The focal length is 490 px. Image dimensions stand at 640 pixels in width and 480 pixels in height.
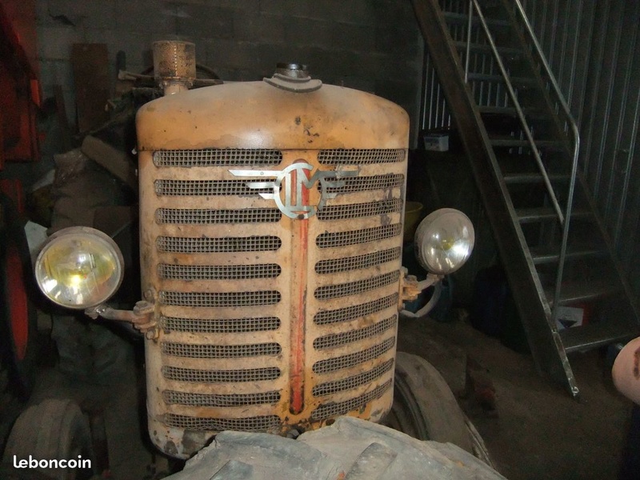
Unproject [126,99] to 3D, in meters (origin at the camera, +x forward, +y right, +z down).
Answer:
(3.13, -1.23, -0.89)

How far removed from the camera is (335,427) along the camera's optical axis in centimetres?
153

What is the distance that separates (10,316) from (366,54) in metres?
4.70

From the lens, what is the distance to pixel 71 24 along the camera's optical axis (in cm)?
443

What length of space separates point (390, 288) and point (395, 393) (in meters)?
0.65

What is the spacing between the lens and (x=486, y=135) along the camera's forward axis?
3797mm

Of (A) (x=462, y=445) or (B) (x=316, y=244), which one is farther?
(A) (x=462, y=445)

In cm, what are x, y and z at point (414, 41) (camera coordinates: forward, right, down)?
(620, 119, -250)

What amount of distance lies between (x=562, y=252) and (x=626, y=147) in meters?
1.32

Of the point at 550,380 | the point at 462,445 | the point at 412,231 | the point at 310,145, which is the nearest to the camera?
the point at 310,145

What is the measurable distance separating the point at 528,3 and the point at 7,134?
15.1 ft

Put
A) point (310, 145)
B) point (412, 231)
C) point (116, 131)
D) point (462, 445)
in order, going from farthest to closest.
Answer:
1. point (412, 231)
2. point (116, 131)
3. point (462, 445)
4. point (310, 145)

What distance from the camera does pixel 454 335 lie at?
15.0ft

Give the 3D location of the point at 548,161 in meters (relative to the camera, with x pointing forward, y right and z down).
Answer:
(4.46, 2.07, -0.71)

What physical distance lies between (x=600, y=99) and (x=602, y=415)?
2.52 meters

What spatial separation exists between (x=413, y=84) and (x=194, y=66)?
4.69 metres

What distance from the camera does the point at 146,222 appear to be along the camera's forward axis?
5.25ft

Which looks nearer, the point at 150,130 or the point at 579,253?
the point at 150,130

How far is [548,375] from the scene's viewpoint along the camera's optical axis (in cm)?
357

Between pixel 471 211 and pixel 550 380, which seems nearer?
pixel 550 380

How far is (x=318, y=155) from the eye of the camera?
5.09ft

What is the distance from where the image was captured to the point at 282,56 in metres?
5.37

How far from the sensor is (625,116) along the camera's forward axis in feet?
12.9
